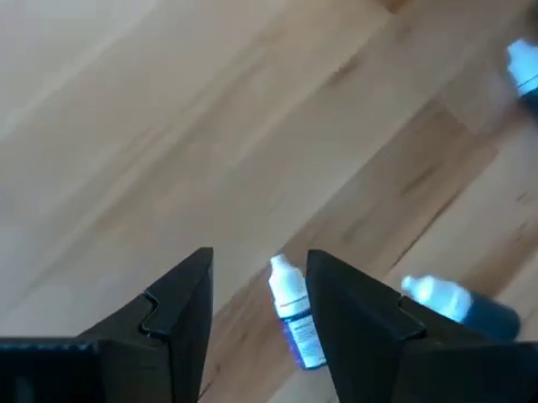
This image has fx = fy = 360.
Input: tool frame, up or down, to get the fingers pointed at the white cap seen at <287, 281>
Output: down
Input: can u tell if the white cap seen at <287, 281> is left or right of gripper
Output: right
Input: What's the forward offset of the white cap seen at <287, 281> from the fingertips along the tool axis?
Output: 4.0 cm
